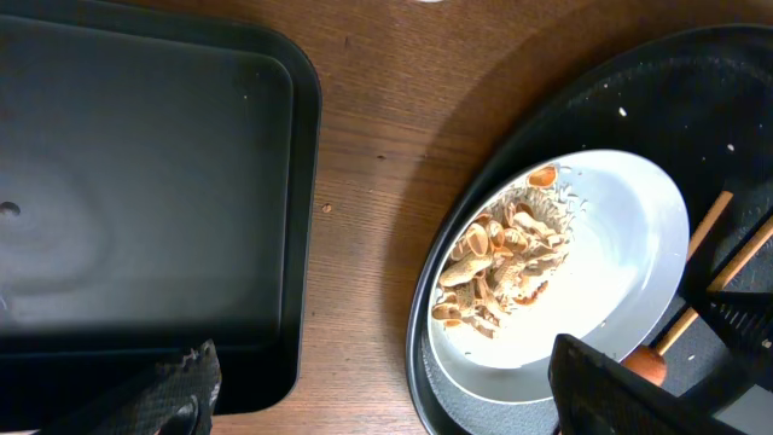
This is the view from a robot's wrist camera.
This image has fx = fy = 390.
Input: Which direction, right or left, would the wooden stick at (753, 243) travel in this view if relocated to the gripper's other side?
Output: left
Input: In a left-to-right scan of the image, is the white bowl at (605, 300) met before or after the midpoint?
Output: after
